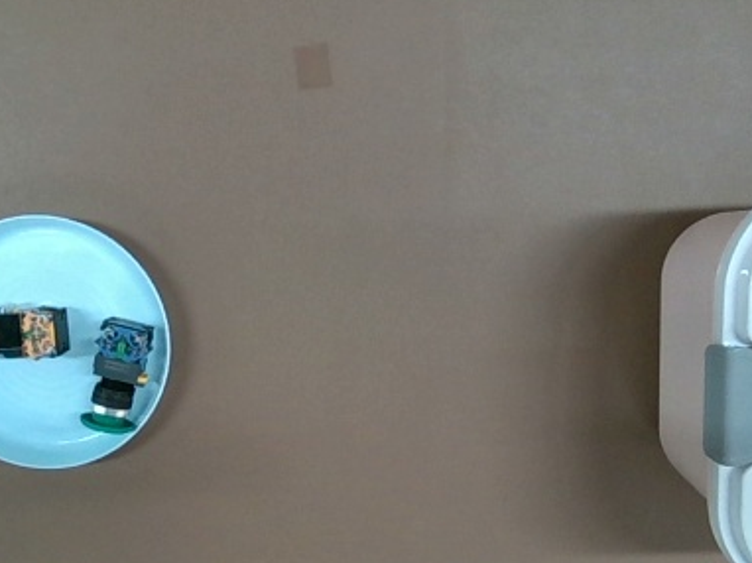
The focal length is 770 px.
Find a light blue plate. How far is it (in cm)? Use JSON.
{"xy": [16, 408], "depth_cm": 56.5}
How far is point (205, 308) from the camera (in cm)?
55.5
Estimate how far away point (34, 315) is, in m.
0.531
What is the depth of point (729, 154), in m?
0.529
